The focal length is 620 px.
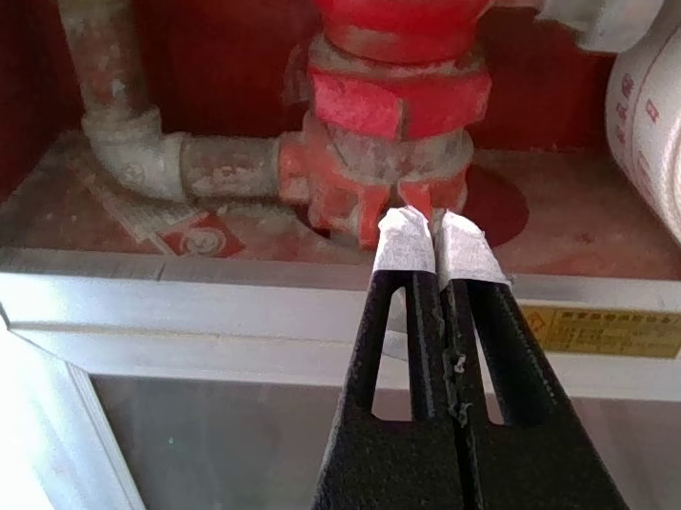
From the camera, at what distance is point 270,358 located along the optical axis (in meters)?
0.363

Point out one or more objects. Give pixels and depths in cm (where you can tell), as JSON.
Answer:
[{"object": "fire hydrant cabinet", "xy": [263, 293], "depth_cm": 33.1}, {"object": "glass panel", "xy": [225, 472]}, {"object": "pipe elbow", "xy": [134, 155], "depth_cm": 36.5}]

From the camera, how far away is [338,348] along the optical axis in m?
0.361

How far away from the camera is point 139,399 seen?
397mm

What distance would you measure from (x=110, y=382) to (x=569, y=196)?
0.322 metres

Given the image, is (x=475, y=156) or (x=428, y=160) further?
(x=475, y=156)

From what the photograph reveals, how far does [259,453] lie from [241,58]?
0.281 meters

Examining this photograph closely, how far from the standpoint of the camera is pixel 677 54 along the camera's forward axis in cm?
29.1

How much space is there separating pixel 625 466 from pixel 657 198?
214mm

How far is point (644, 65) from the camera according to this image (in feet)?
1.052

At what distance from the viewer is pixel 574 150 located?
0.443 m

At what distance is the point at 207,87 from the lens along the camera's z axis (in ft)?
1.484

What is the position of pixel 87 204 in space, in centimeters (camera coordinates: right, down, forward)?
(-16.2, -3.3, 40.2)

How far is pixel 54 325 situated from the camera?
35.6cm

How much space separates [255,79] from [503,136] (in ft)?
0.605

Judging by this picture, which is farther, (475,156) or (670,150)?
(475,156)

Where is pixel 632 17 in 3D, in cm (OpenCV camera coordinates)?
(13.0, -10.6, 26.3)
